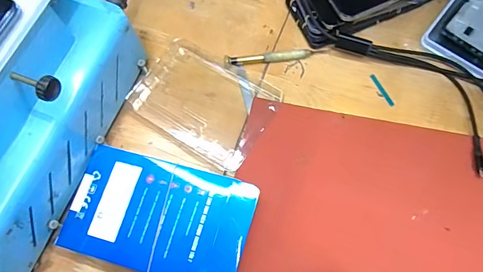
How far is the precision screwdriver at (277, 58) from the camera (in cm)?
40.8
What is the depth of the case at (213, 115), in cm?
39.4
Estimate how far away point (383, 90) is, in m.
0.39
